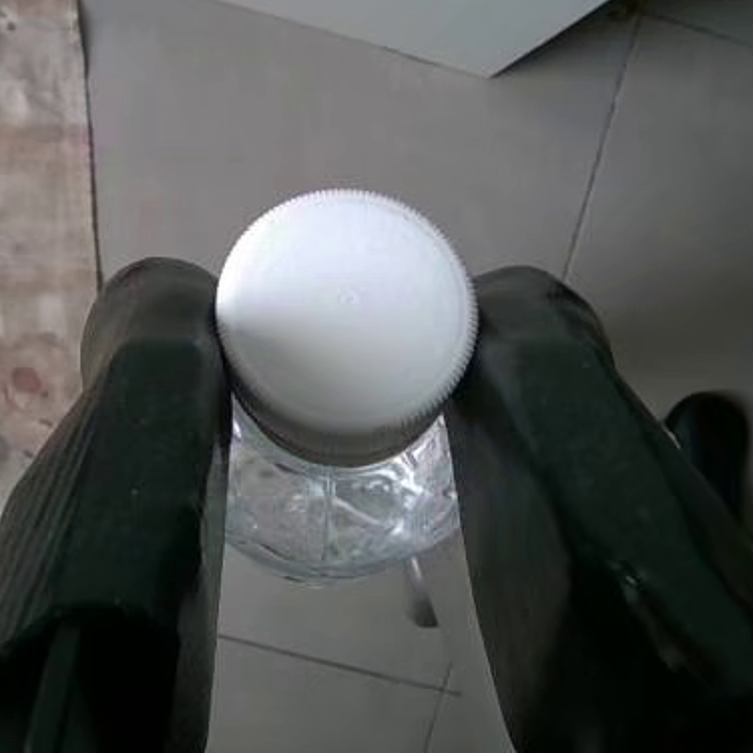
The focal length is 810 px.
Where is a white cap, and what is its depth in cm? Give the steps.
Location: (346, 312)
Edge pixels: (248, 228), (434, 414)
Size in the image = √((434 − 248)² + (414 − 228)²) = 263 px
True size ≈ 2.7 cm
Distance = focal length × true size / size in the image = 810 × 2.7 / 263 = 8.3 cm
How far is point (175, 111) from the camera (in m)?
0.635
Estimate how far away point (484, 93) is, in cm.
63.8
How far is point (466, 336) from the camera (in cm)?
8.0
